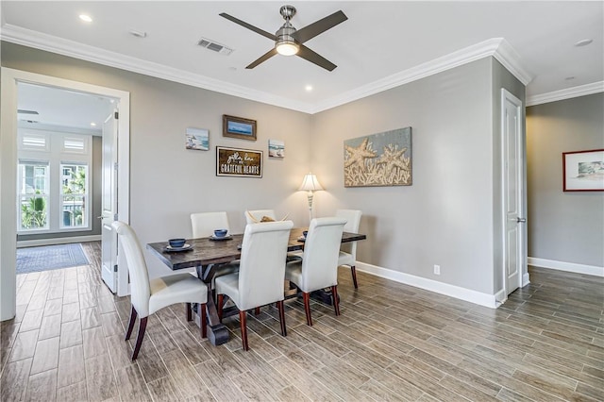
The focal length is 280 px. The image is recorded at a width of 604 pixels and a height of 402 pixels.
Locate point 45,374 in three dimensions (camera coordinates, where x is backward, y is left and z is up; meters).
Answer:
(-1.98, 1.78, -1.20)

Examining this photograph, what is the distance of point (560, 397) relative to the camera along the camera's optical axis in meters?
1.75

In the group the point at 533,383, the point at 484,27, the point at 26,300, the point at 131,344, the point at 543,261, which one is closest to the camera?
the point at 533,383

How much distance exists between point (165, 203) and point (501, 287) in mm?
4264

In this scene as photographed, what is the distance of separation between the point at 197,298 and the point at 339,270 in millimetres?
2755

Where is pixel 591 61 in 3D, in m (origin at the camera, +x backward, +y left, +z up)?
(-3.49, -3.55, 1.71)

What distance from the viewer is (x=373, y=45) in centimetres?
316

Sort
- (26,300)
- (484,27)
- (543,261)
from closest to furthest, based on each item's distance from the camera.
(484,27), (26,300), (543,261)

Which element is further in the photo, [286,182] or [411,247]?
[286,182]

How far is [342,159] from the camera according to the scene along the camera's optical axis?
4.87 meters

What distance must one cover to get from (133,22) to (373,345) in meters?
3.68

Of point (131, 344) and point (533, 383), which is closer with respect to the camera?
point (533, 383)

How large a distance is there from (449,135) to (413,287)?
6.60 feet

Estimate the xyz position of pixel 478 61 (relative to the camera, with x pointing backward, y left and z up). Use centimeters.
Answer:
(-321, -198, 157)

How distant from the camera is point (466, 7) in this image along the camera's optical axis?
8.20 ft

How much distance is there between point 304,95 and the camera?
484cm

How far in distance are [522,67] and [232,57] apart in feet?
11.9

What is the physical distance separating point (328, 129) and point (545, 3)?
10.3 feet

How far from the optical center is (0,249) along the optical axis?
2744 millimetres

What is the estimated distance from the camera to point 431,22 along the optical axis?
8.94ft

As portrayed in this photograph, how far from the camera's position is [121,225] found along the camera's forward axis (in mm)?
2188

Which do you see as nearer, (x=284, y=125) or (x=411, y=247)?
(x=411, y=247)

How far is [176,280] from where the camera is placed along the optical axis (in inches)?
100
